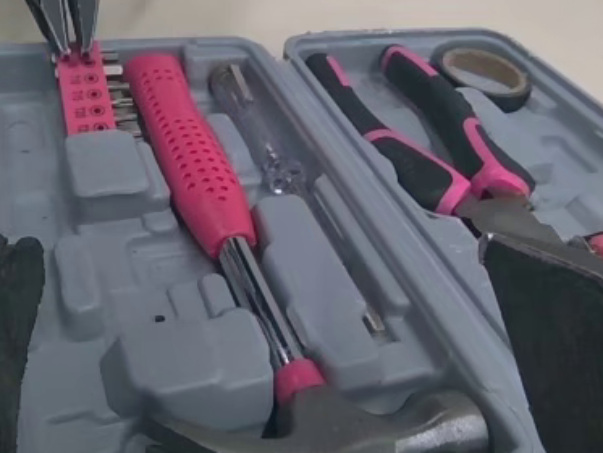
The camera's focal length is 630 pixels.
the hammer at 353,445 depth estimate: 144 mm
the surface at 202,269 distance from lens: 185 mm
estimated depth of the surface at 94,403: 143 mm
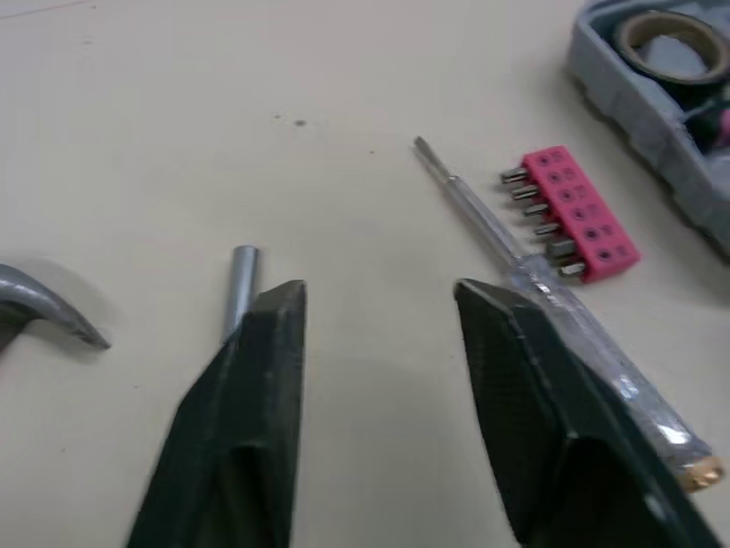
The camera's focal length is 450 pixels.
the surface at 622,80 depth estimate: 154 mm
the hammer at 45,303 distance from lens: 132 mm
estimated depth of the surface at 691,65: 151 mm
